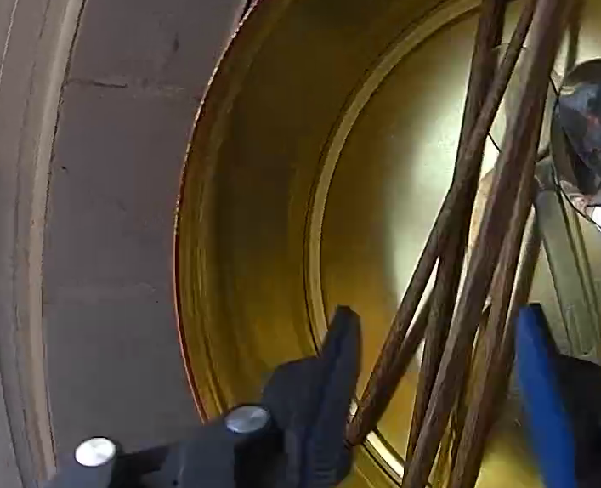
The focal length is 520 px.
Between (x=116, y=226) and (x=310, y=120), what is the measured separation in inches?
10.59

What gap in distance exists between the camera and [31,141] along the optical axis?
0.391 m

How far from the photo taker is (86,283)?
1.523 feet

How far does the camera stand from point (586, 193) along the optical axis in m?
0.164

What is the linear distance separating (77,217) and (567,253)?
39.4 centimetres

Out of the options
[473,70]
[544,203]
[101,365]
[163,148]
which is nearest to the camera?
[544,203]

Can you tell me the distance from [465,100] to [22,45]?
1.137 feet

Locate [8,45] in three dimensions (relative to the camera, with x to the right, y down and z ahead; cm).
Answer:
(-24.6, -14.3, 34.9)

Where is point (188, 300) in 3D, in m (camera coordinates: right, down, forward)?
(-0.052, 0.026, 0.236)

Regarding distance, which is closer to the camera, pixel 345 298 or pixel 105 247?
pixel 345 298

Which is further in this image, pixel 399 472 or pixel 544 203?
pixel 399 472

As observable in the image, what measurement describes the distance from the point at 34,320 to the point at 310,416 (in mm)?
446

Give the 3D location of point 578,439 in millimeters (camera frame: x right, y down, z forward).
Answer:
(45, 35, 75)

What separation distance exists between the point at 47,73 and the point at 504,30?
1.140 ft

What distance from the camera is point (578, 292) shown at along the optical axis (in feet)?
0.577

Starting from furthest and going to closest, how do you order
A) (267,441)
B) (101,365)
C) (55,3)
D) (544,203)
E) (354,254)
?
1. (101,365)
2. (55,3)
3. (354,254)
4. (544,203)
5. (267,441)

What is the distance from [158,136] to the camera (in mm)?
447

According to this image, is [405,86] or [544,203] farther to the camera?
[405,86]

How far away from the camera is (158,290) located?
520 mm

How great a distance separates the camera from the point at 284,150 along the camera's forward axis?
0.262m

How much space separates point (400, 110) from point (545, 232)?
95 mm

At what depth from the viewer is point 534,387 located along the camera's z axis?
0.317ft

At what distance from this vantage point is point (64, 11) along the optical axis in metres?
0.355
